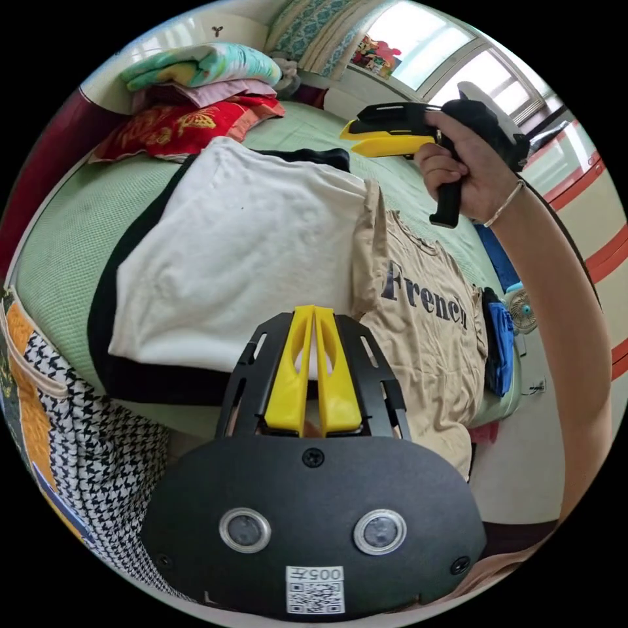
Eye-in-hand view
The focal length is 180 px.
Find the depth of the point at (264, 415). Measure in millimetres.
I'd say 64 mm.
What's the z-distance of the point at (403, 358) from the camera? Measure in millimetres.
Roughly 323 mm.
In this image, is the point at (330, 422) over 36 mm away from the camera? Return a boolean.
True
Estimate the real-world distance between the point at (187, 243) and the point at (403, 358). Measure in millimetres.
Around 371 mm.
